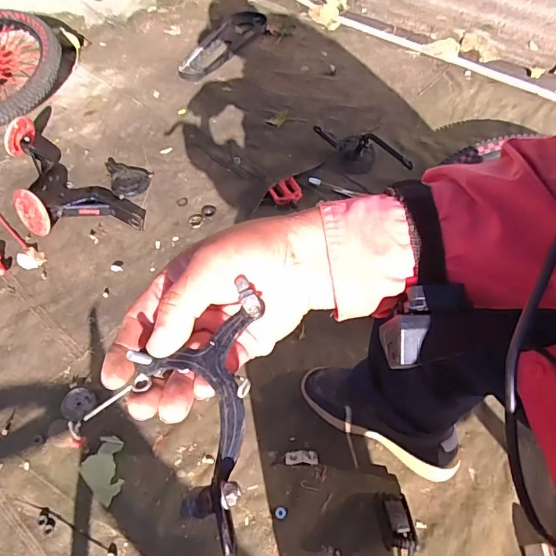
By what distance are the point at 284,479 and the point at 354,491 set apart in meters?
0.110

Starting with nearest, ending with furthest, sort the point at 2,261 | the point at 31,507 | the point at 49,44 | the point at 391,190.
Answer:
1. the point at 391,190
2. the point at 31,507
3. the point at 2,261
4. the point at 49,44

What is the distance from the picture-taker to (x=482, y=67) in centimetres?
139.3

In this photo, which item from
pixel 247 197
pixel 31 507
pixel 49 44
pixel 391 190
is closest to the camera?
pixel 391 190

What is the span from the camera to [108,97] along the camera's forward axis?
1425mm

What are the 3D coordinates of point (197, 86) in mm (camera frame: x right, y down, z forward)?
(-254, -609, 1454)

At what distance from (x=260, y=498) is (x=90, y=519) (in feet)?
0.852

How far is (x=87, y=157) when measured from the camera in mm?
1229

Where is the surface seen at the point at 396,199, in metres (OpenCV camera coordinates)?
(0.077, -0.051, 0.296)

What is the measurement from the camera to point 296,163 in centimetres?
120.2

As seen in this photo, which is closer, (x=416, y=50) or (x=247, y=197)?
(x=247, y=197)

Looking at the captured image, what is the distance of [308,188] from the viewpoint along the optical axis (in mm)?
1138

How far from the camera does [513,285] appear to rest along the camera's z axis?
28.2 cm

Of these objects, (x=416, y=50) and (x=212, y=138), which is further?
(x=416, y=50)

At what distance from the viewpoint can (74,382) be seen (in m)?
0.828

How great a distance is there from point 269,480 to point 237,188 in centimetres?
72.7

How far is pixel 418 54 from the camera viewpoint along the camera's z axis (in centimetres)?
149.8

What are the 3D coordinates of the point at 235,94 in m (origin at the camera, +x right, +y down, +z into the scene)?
(-0.130, -0.563, 1.406)

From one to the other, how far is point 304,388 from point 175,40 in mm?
1413

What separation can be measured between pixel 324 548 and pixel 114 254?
2.368 feet

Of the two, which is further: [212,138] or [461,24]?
[461,24]

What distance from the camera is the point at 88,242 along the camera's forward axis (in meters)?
1.047

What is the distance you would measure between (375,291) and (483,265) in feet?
0.216
